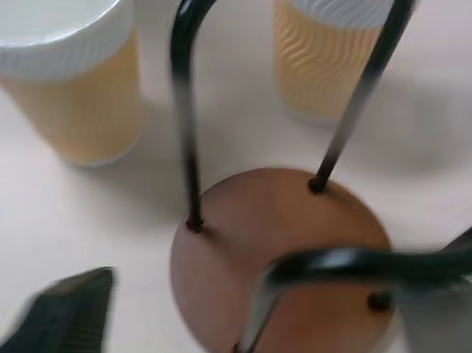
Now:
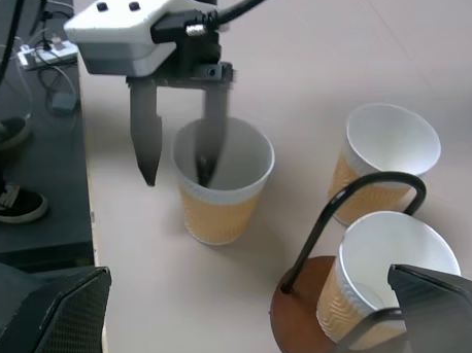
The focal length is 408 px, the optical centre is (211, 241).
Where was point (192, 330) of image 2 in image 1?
hidden
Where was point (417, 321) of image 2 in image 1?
on the gripper
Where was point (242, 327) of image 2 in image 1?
[126, 291]
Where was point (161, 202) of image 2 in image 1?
[14, 109]
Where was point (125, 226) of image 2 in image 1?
out of view
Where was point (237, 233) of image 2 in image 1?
[120, 143]
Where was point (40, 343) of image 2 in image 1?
on the gripper
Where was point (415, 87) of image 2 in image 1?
out of view
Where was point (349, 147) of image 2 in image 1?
out of view
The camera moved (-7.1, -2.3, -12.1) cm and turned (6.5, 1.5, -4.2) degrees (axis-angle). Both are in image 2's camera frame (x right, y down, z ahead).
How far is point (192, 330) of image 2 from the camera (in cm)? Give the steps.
Same point in image 1: hidden, so can't triangulate
Depth ≈ 30.5 cm
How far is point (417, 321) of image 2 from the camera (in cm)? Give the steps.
Same point in image 1: it moves with the camera, so can't triangulate
Depth ≈ 9.0 cm
